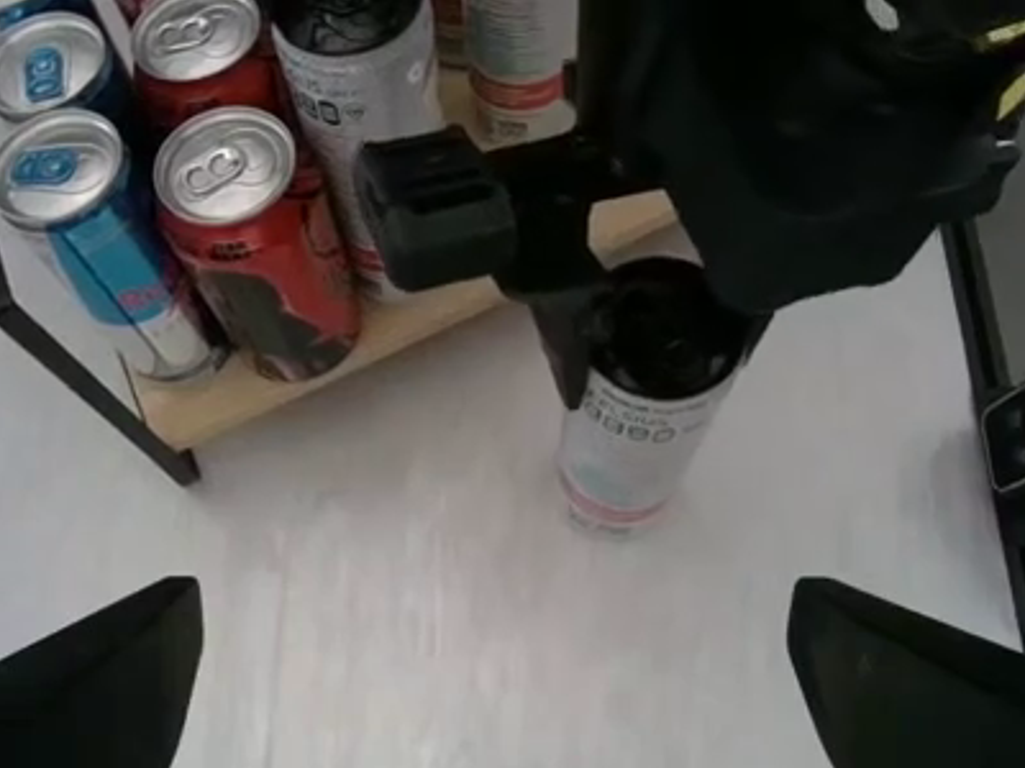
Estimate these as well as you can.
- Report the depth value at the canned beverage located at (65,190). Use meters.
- Roughly 0.297 m from the viewpoint.
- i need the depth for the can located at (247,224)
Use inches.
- About 11.8 in.
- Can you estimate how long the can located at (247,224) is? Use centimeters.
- Roughly 12.0 cm.
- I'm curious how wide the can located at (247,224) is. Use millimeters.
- Maybe 59 mm.
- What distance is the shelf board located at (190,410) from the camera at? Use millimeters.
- About 405 mm from the camera.
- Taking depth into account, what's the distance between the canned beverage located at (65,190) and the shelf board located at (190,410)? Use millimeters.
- Roughly 131 mm in a straight line.
